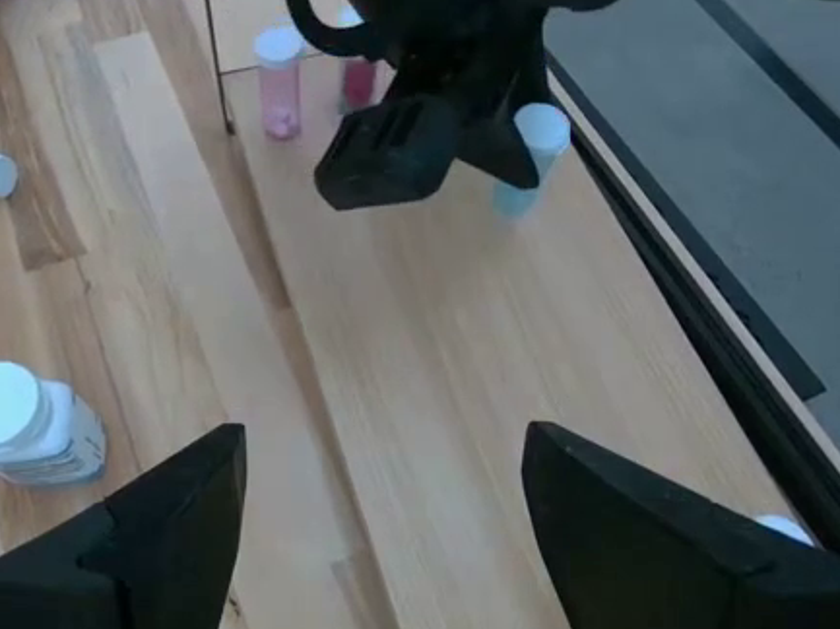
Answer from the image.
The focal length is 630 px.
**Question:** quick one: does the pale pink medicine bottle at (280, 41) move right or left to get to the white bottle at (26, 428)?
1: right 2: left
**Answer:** 2: left

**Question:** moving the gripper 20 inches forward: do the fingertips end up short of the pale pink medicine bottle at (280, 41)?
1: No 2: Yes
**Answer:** 1: No

